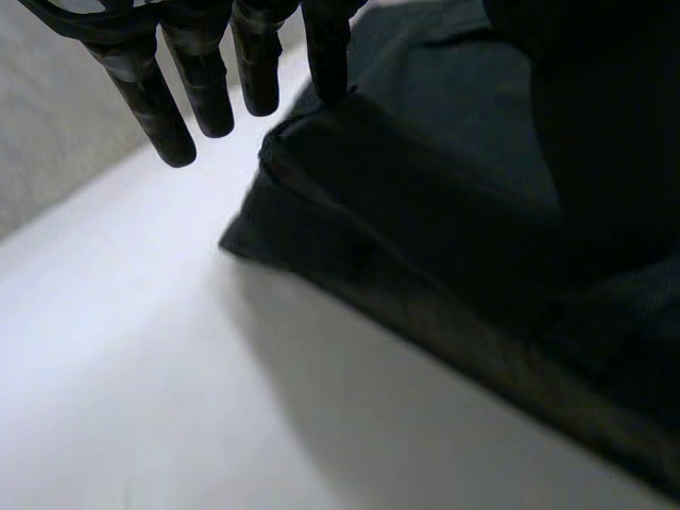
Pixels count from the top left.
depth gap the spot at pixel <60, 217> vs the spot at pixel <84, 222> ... 0.07 m
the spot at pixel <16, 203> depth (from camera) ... 0.52 m
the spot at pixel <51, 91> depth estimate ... 0.50 m
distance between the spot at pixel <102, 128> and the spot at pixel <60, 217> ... 0.14 m
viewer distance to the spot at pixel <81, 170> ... 0.55 m
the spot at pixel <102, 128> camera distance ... 0.54 m
